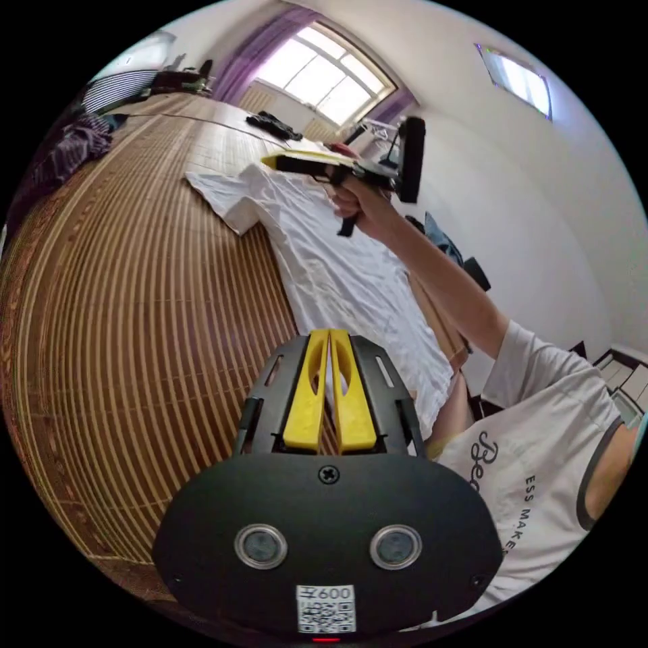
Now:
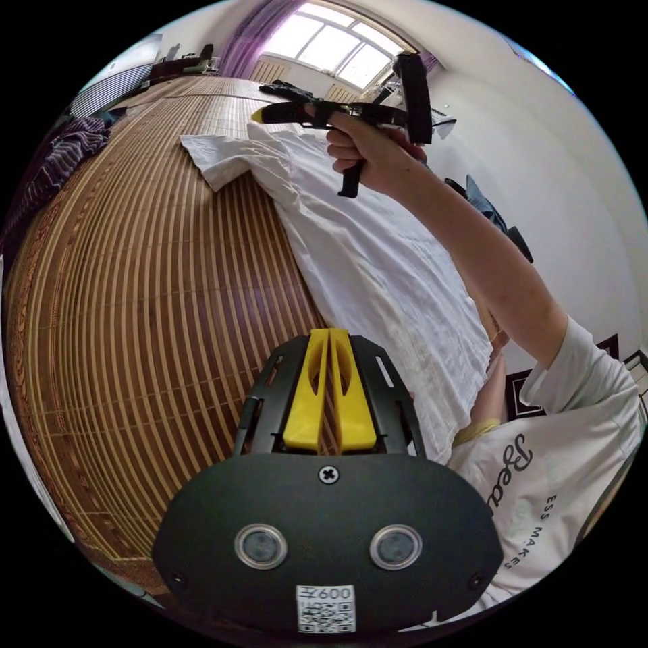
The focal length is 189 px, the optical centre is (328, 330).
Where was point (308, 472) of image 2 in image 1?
on the gripper
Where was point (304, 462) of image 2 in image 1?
on the gripper
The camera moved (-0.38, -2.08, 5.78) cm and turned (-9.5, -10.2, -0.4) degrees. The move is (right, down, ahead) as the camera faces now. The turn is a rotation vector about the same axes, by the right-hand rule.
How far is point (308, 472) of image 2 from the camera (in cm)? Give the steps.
Same point in image 1: it moves with the camera, so can't triangulate
Depth ≈ 4.6 cm
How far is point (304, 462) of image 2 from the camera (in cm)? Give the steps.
Same point in image 1: it moves with the camera, so can't triangulate
Depth ≈ 4.9 cm
